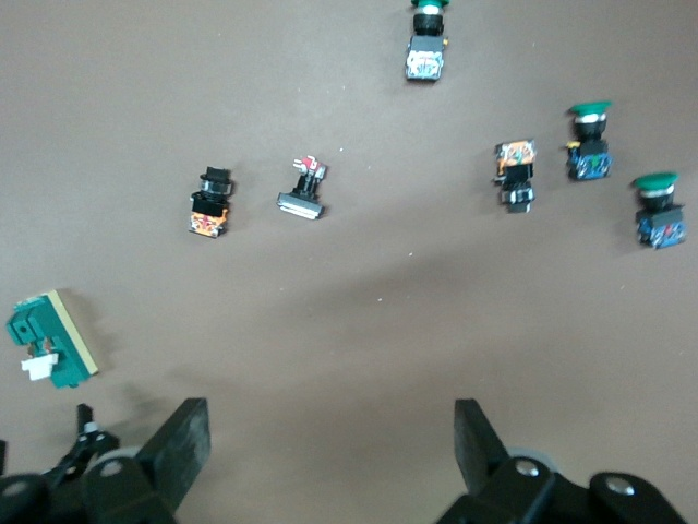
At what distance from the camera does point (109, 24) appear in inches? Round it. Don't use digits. eighteen inches
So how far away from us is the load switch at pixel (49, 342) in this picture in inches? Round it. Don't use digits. twenty inches
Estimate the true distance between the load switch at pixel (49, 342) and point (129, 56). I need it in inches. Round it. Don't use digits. fourteen inches
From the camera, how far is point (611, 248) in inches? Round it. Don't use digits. nineteen inches
